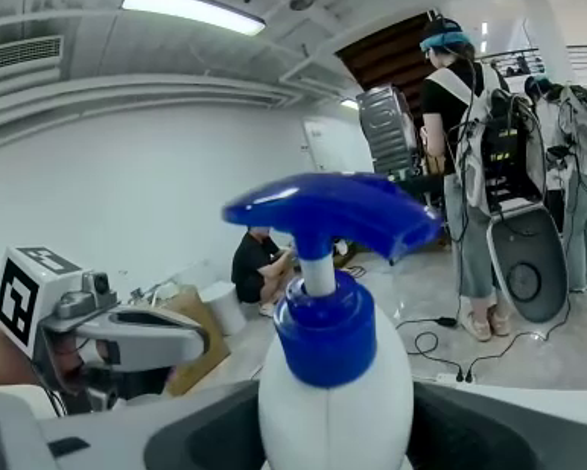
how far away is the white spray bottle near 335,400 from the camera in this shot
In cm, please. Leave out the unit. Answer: 5.6
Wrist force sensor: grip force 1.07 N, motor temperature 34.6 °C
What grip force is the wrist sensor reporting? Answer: The grip force is 1.07 N.
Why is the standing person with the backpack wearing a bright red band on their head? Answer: The band is blue, not red.
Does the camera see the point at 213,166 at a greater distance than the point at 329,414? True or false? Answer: True.
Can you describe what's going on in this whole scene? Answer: A white bottle with a blue pump top stands right in front of the camera, between dark gripper pads. Behind it is a white-walled room where people stand on the right wearing backpack-like gear with cables, and someone in dark clothes sits low near the wall. A grey mechanical device with a black-and-white marker cube is on the left.
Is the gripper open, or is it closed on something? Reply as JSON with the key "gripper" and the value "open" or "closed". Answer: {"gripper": "closed"}
